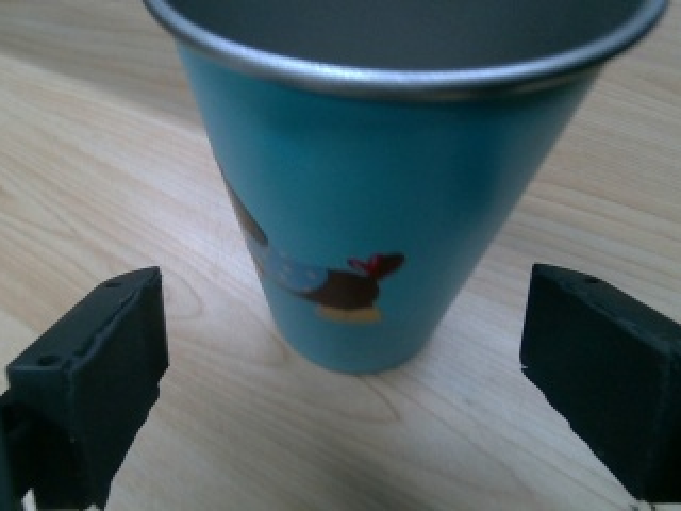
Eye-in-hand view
Of the spot at 254,399 and the blue cup at 388,203, the one with the larger depth is the spot at 254,399.
The camera sees the spot at 84,199 at a depth of 20 centimeters.
Straight-line distance, the spot at 71,218 to the blue cup at 388,203: 17 centimeters.
With the spot at 667,471 set to zero depth, the spot at 203,137 sits at 16 centimeters.
